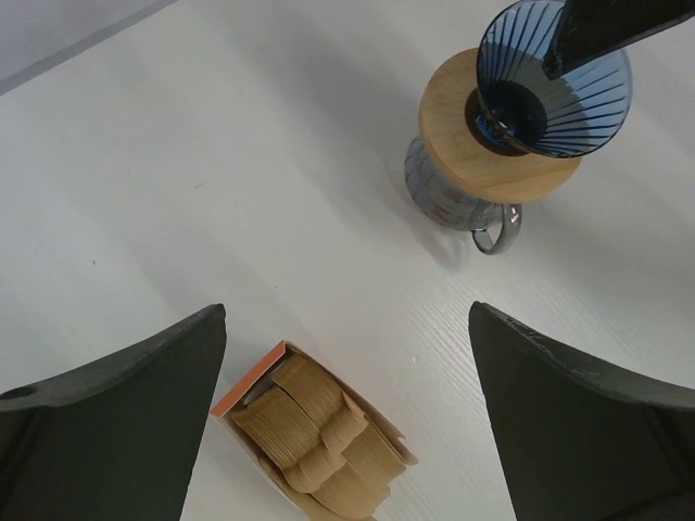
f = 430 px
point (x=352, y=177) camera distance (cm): 39
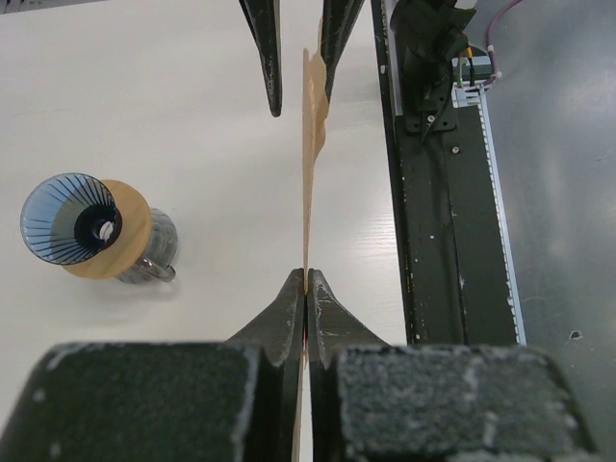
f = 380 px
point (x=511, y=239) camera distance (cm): 48
